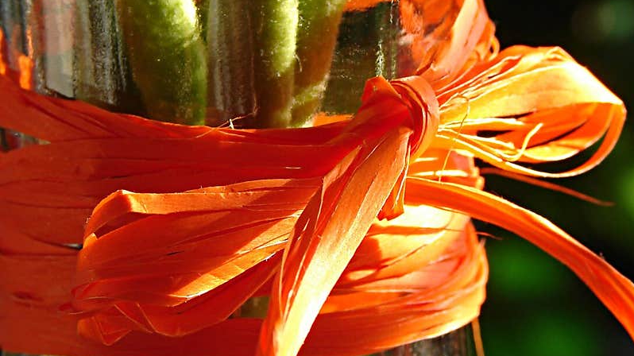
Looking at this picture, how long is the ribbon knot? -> 0.021 metres
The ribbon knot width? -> 0.014 metres
